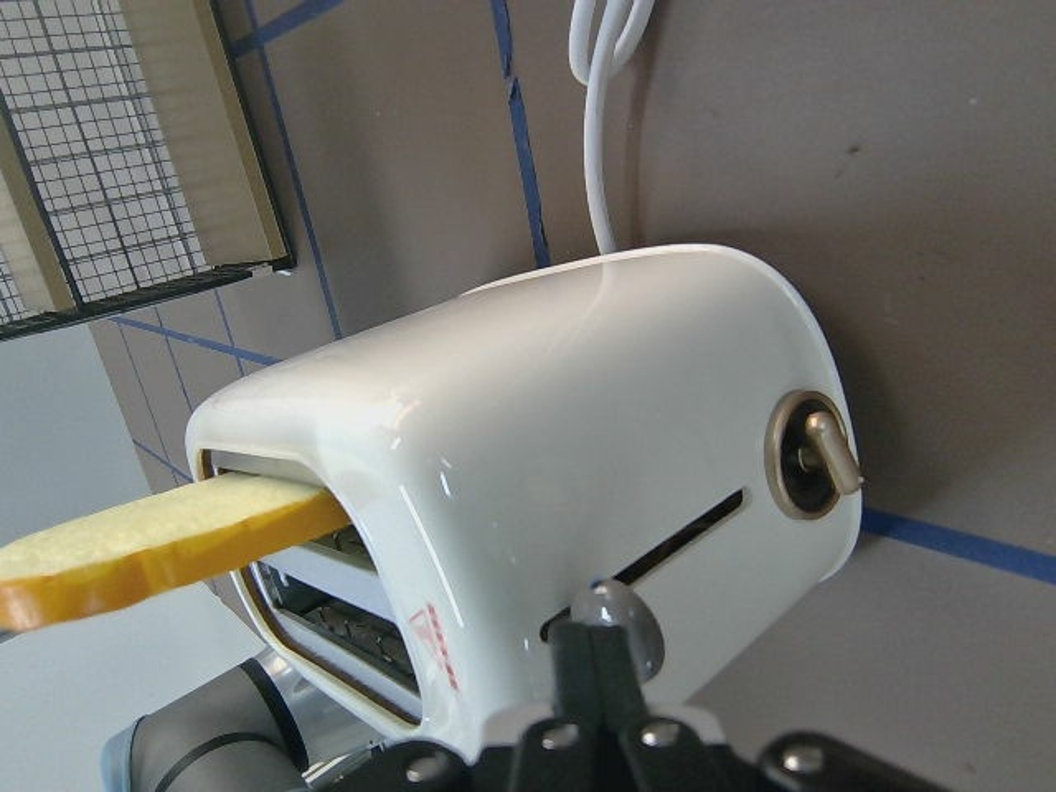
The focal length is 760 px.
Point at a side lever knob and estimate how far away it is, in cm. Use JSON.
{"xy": [614, 616], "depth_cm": 16.4}
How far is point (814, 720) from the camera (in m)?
0.331
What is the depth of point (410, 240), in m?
0.439
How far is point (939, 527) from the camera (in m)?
0.254
